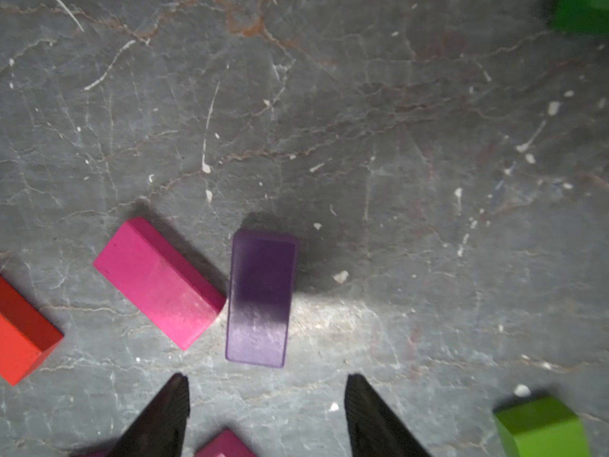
The real width of the purple rectangle is roughly 30 mm.
Based on the photo, the length of the purple rectangle is estimated at 63 mm.
From the lens, the purple rectangle is about 127 mm away.
